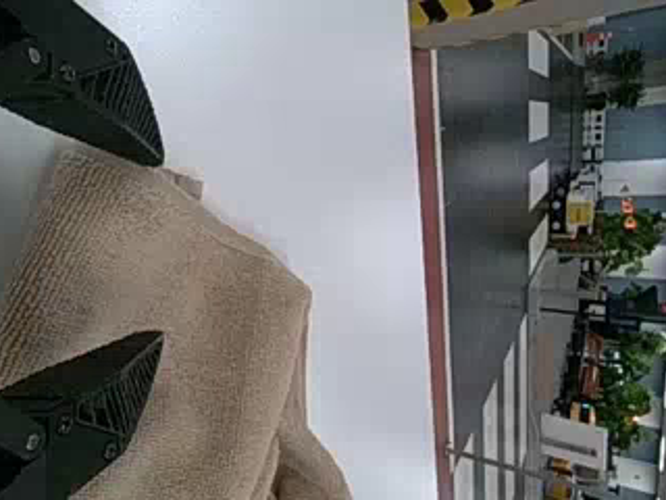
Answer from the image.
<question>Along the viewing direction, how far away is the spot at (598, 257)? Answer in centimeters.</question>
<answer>Estimated at 776.0 cm.</answer>
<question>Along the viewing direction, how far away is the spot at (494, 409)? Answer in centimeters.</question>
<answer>Estimated at 475.6 cm.</answer>
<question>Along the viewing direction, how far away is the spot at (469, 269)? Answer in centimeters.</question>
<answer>Estimated at 375.7 cm.</answer>
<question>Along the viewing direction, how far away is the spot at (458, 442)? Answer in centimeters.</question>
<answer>Estimated at 371.5 cm.</answer>
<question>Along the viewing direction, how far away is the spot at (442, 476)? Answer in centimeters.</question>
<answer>Estimated at 332.3 cm.</answer>
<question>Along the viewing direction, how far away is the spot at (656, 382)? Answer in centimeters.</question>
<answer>Estimated at 1152.5 cm.</answer>
